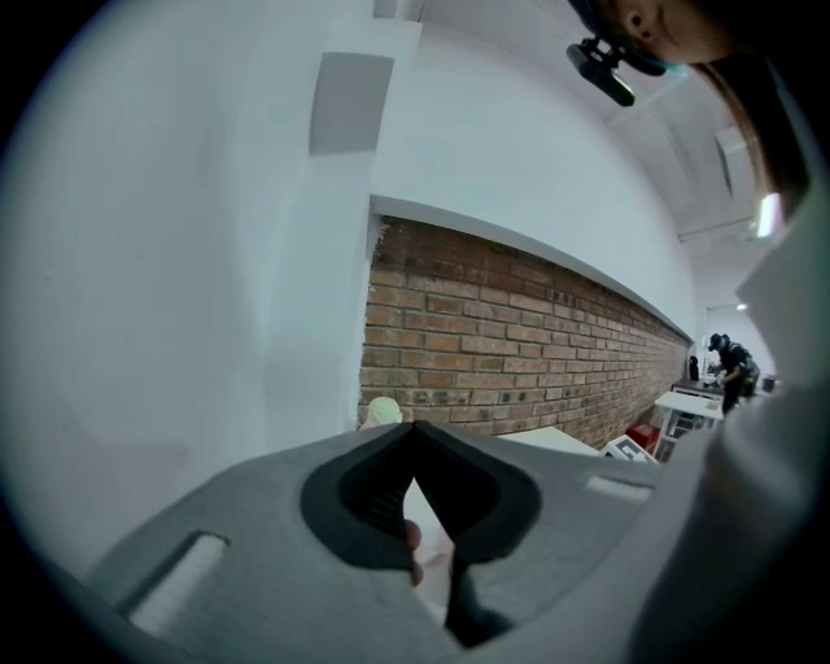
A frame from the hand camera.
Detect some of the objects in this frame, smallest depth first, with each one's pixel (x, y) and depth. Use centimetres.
- pale green object: [381, 410], 40.1 cm
- white table: [547, 437], 61.4 cm

